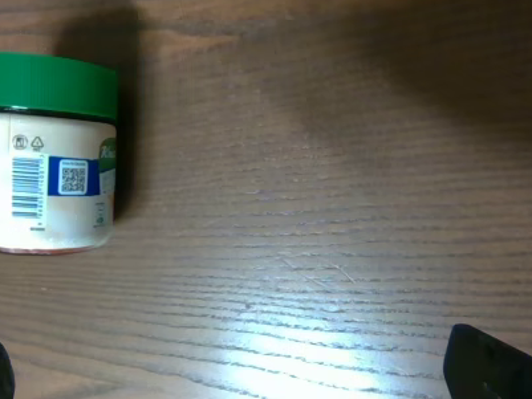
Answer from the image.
Question: Say whether the arm needs to shift left or right to align with the barcode near (28,167).
A. right
B. left
Answer: B

Question: Say whether the arm needs to shift left or right to align with the container near (43,97).
A. left
B. right
Answer: A

Question: Does the TCP fall short of the barcode near (28,167) after 4.3 centimeters along its heading?
A. No
B. Yes
Answer: B

Question: Find the depth of the container near (43,97).
A. 17 centimeters
B. 77 centimeters
C. 37 centimeters
Answer: A

